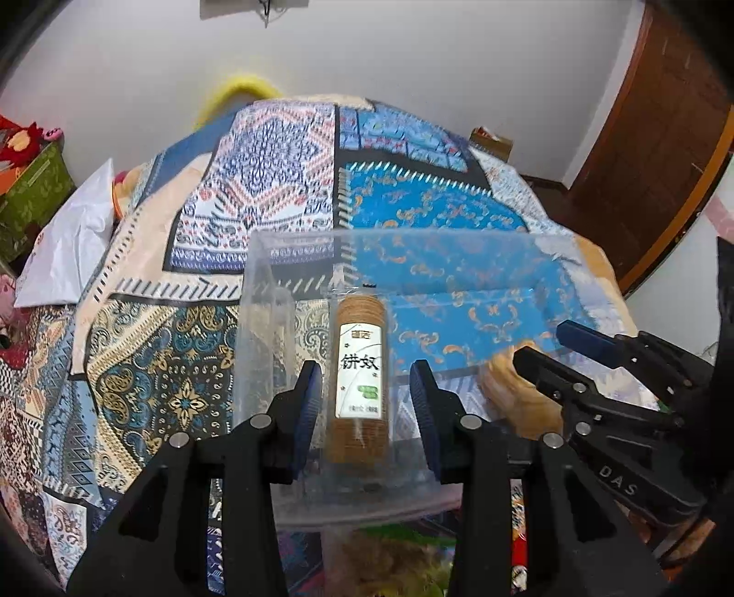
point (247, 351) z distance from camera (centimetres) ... 12
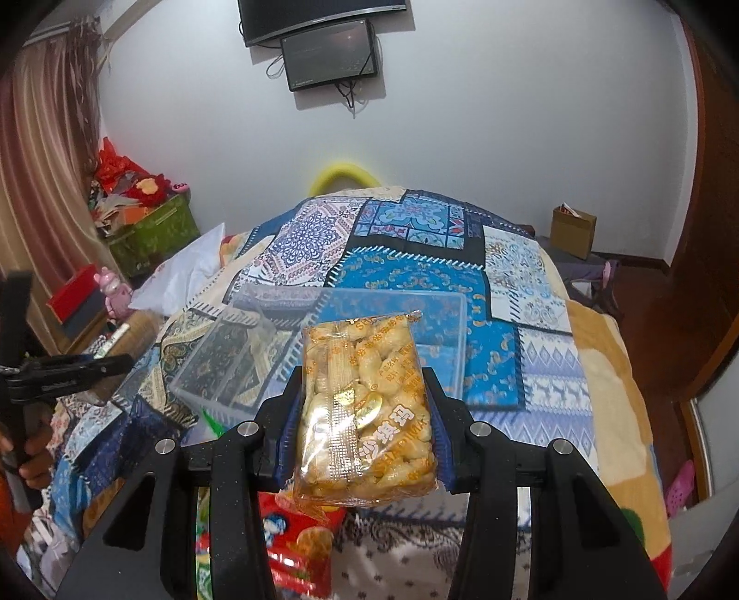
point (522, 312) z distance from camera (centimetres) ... 31
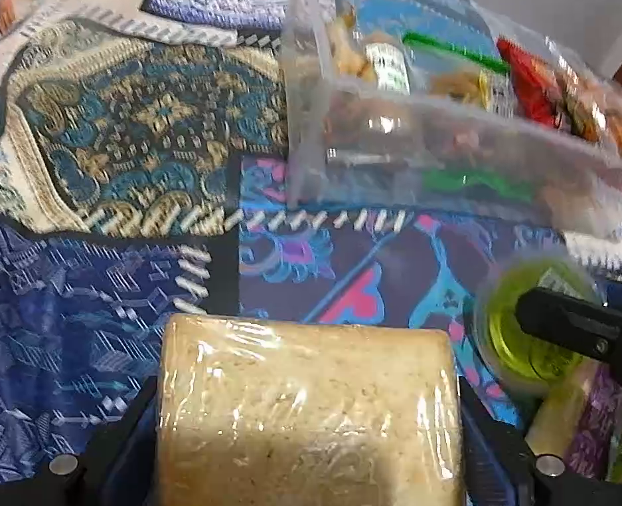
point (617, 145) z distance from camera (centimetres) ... 18
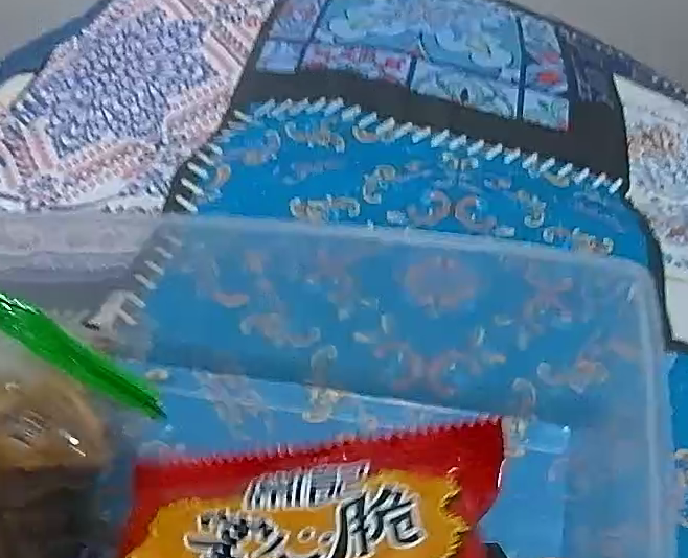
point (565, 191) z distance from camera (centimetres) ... 32
